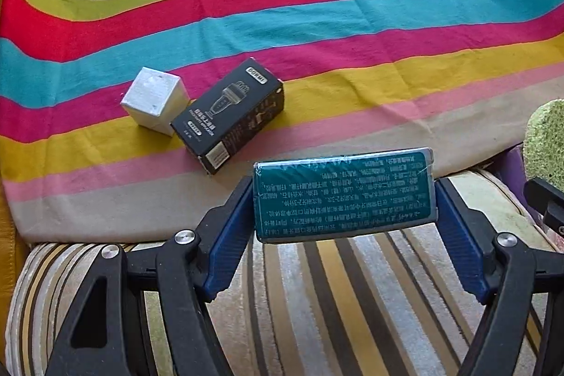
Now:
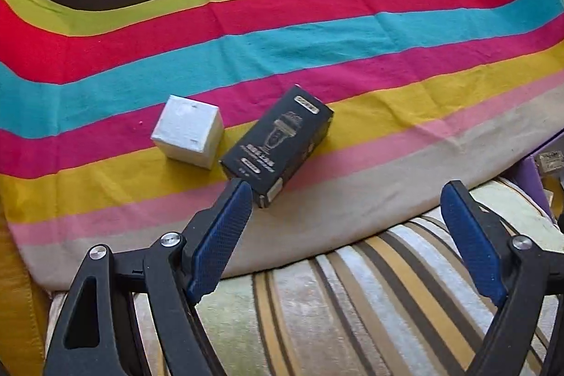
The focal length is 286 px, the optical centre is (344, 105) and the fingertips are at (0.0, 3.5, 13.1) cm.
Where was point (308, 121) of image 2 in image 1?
[254, 90]
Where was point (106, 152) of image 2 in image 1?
[90, 120]
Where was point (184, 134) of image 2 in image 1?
[147, 100]
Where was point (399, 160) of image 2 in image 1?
[358, 139]
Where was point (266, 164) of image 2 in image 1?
[208, 128]
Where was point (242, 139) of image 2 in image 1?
[192, 104]
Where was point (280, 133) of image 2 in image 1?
[226, 101]
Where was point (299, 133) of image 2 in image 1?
[244, 101]
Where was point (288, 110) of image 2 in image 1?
[238, 80]
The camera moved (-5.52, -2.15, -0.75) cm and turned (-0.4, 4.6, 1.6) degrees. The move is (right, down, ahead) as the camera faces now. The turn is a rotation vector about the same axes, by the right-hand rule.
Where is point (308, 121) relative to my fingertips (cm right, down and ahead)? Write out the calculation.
Match in image 1: (254, 90)
Lens distortion: small
Without the rotation = (254, 90) rotated by (0.4, -4.6, -1.6) degrees = (228, 90)
Shift in x = 228 - 308 = -80 px
Pixels from centre = 228 - 344 = -116 px
Depth = (focal length * move right - pixels from centre * move ahead) / shift = (286 * (-5.52) - (-116) * (-0.75)) / (-80) = (-1578.72 - 87) / (-80) = -1665.72 / (-80) = 20.8 cm
Right of the camera = (x - centre x) * depth / focal length = (308 - 344) * 20.8 / 286 = -2.6 cm
Down from the camera = (y - centre y) * depth / focal length = (121 - 105) * 20.8 / 286 = 1.2 cm
Offset = (right, down, depth) - fingertips = (-2.6, 1.2, 20.8) - (0.0, 3.5, 13.1) = (-2.6, -2.3, 7.7) cm
Between the fingers? no
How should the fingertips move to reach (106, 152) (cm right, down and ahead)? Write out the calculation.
Match in image 1: (90, 120)
Lens distortion: too large to triangulate
Depth by eye ~ 18.6 cm
Right of the camera ~ -21.3 cm
Down from the camera ~ 4.2 cm
Offset = (right, down, depth) - fingertips = (-21.3, 4.2, 18.6) - (0.0, 3.5, 13.1) = (-21.3, 0.7, 5.5) cm
Between the fingers? no
